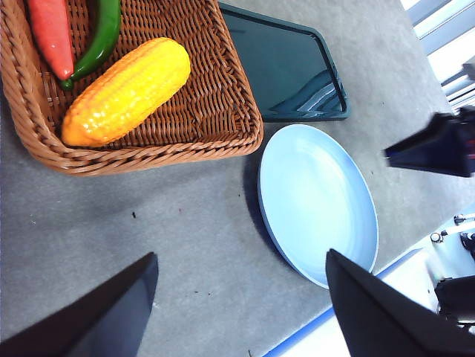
[INFO] Euclidean distance to the corn at pixel (151, 74) from fingertips: 19.7 centimeters.
[INFO] the plate at pixel (315, 201) L/R of the fingertips: Right.
[INFO] the green pepper at pixel (99, 50) distance (gripper tips): 23.9 centimeters.
[INFO] the red pepper at pixel (48, 14) vertical misalignment, end effector frame: Up: 9.7 centimeters.
[INFO] the basket at pixel (210, 120) horizontal offset from tool tip: Left: 3.4 centimeters.
[INFO] the red pepper at pixel (48, 14) offset from gripper (L/R): Left: 14.5 centimeters.
[INFO] the red pepper at pixel (48, 14) approach depth from the gripper tips: 17.2 centimeters.
